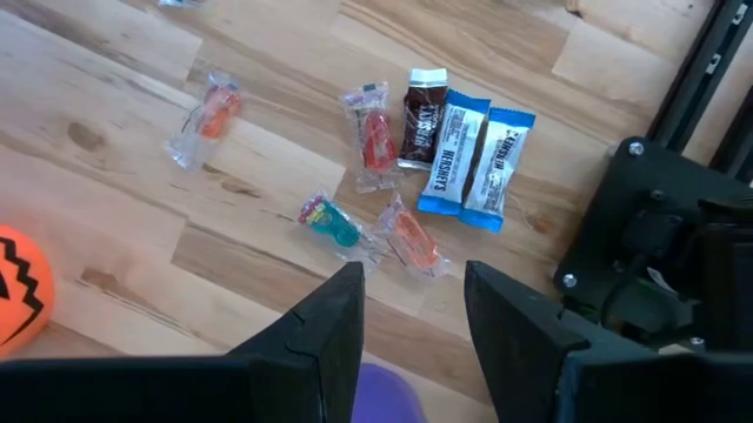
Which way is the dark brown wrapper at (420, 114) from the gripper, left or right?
Going by the photo, right.
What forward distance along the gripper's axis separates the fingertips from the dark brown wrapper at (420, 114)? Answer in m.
Estimated 0.198 meters.
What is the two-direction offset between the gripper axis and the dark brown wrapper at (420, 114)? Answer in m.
Shift 0.017 meters to the right and 0.023 meters up.
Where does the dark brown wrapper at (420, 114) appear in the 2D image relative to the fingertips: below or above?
In the 2D image, the dark brown wrapper at (420, 114) is above the fingertips.
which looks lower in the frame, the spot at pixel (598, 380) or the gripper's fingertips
The spot at pixel (598, 380) is lower in the frame.
